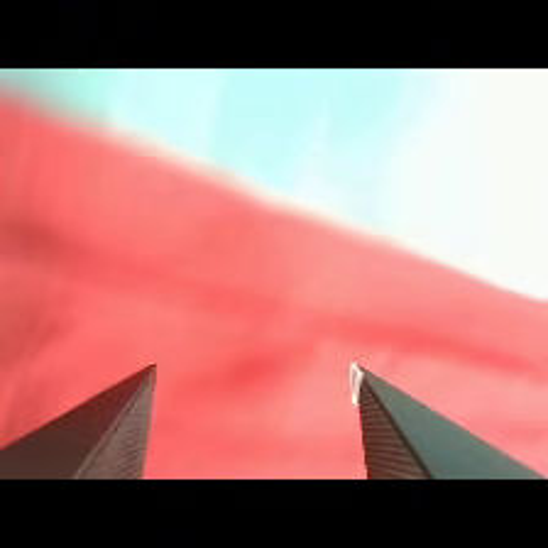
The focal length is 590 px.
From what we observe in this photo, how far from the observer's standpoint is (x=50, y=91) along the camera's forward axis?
0.188 m
